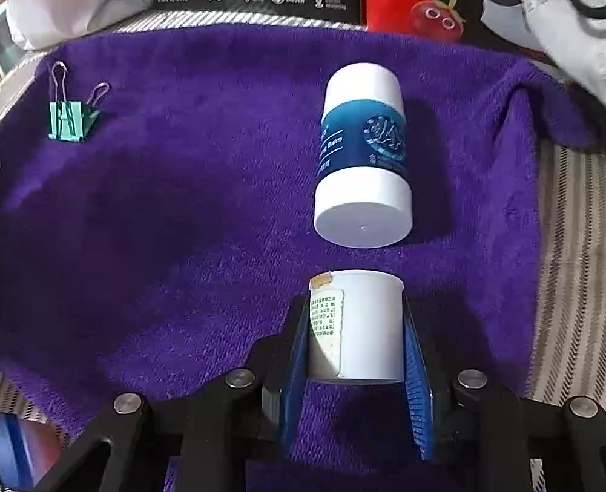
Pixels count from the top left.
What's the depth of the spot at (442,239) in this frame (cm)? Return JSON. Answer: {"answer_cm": 14.4}
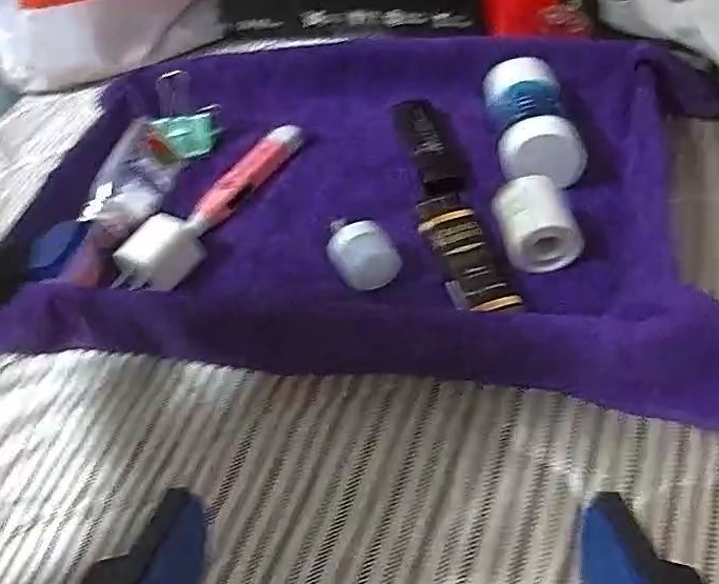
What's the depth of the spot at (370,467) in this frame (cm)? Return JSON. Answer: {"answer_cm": 23.0}
